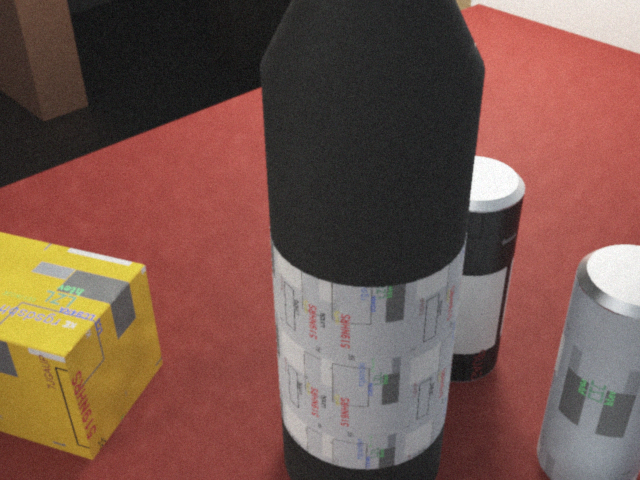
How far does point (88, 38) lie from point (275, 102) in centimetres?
250.9

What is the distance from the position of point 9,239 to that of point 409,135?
297 mm

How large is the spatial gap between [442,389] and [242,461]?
12.9 centimetres

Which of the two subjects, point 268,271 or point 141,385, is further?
point 268,271

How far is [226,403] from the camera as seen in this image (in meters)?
0.48

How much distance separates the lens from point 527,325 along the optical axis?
1.742 feet

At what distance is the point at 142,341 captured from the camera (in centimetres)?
47.4

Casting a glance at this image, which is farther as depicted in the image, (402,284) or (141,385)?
(141,385)

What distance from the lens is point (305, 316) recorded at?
1.129ft

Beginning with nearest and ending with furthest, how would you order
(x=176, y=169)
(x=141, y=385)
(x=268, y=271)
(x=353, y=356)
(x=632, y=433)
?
1. (x=353, y=356)
2. (x=632, y=433)
3. (x=141, y=385)
4. (x=268, y=271)
5. (x=176, y=169)

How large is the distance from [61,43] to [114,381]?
1811mm

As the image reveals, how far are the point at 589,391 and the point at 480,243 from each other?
0.09 metres

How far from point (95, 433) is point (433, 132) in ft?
0.89

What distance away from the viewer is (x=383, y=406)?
36.4 centimetres

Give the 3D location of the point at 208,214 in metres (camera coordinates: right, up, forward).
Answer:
(-0.090, 0.021, 0.643)

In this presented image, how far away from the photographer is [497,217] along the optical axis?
0.41 metres

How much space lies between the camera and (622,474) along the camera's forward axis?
404 millimetres

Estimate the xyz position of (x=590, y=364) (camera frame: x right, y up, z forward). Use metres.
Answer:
(0.125, -0.058, 0.368)

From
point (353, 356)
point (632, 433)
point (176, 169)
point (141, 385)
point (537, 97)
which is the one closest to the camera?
point (353, 356)

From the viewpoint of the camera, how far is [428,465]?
41.1cm

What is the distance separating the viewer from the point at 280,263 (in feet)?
1.13

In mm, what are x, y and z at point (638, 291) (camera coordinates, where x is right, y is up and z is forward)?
(140, -23, 350)

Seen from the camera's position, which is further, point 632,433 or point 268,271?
point 268,271
